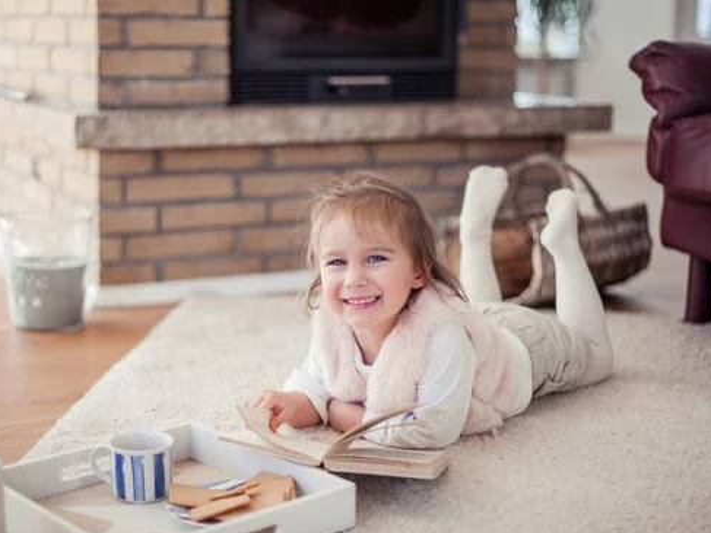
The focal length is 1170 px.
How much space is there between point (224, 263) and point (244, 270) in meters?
0.07

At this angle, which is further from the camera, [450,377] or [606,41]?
[606,41]

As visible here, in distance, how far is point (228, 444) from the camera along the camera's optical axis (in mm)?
1611

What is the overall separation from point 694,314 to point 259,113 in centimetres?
116

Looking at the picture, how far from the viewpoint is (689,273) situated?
8.98 feet

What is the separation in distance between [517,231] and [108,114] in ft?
3.37

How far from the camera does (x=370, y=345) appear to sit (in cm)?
181

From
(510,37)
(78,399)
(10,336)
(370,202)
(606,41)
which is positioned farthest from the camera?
(606,41)

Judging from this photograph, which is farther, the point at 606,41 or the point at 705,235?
the point at 606,41

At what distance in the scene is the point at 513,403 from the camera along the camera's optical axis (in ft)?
6.31

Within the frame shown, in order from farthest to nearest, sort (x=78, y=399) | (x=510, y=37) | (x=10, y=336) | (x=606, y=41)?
1. (x=606, y=41)
2. (x=510, y=37)
3. (x=10, y=336)
4. (x=78, y=399)

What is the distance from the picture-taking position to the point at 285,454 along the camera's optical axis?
1539 millimetres

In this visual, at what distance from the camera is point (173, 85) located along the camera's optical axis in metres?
2.94

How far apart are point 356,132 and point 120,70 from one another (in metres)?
0.64

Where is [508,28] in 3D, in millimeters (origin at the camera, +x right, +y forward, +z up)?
(469, 3602, 729)

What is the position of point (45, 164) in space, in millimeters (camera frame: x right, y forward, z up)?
(-853, 3220, 282)

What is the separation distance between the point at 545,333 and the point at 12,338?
3.97 ft

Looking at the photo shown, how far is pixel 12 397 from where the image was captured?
210 cm

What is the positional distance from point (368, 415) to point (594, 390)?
573 mm

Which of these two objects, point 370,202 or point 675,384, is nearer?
point 370,202

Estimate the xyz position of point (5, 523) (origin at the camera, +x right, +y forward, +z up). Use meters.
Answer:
(-0.40, 1.32, -0.29)

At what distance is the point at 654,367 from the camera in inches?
91.5

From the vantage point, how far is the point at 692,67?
259 centimetres
